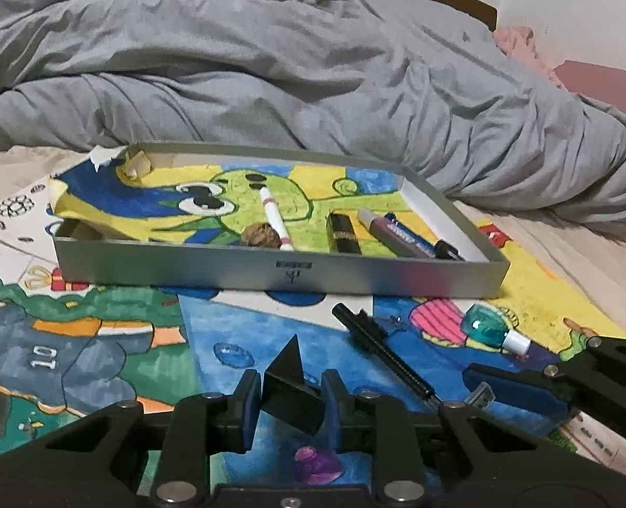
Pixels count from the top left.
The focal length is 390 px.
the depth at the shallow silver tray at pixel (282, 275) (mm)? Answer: Maybe 260 mm.
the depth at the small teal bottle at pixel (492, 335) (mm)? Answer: Maybe 250 mm.
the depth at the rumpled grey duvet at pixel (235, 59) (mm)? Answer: Maybe 473 mm.
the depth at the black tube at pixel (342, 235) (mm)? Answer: Maybe 313 mm.
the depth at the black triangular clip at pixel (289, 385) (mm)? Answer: Maybe 134 mm.
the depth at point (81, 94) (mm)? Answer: Maybe 454 mm.
